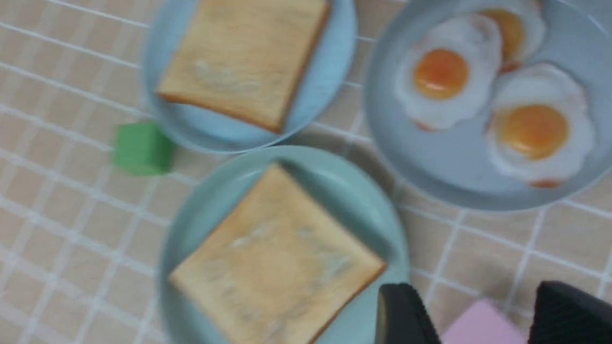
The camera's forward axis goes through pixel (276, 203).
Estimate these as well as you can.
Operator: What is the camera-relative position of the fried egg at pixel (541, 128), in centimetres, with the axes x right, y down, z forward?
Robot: (18.1, -5.1, 33.8)
